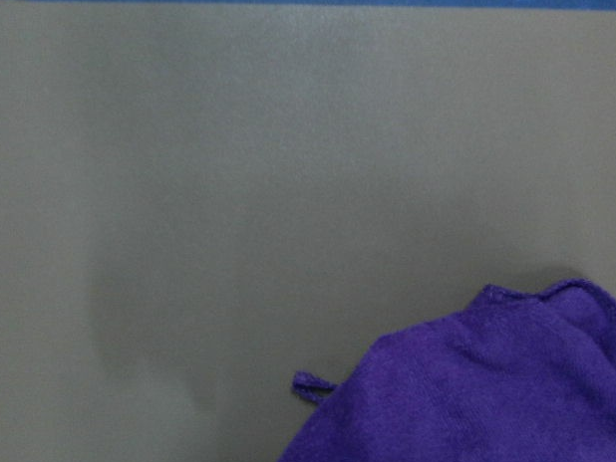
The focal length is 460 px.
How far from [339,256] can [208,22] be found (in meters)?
0.113

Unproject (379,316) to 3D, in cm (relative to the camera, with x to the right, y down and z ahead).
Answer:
(3.0, 3.6, 19.5)

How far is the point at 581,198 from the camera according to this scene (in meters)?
0.200

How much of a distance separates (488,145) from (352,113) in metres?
0.061

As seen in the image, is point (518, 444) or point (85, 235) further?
point (85, 235)

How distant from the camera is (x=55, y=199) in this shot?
0.623 feet

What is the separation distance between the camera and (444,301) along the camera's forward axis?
0.644 feet

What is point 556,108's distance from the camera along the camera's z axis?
201mm

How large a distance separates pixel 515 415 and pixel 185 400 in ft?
0.416

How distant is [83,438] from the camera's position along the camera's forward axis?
0.618 feet

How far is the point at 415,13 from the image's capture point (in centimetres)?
19.9

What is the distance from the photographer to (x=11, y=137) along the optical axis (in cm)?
19.0

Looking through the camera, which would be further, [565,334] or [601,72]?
[601,72]

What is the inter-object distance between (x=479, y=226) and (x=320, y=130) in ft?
0.262

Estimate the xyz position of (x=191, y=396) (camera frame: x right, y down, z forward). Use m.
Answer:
(-0.048, 0.068, 0.191)

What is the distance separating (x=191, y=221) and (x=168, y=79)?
0.061m

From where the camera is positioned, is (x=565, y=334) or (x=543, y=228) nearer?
(x=565, y=334)

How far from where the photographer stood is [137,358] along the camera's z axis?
0.190 meters

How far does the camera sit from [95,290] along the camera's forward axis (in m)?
0.190

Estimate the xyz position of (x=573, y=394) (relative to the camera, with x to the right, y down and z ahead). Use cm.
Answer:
(9.8, 6.1, 16.9)
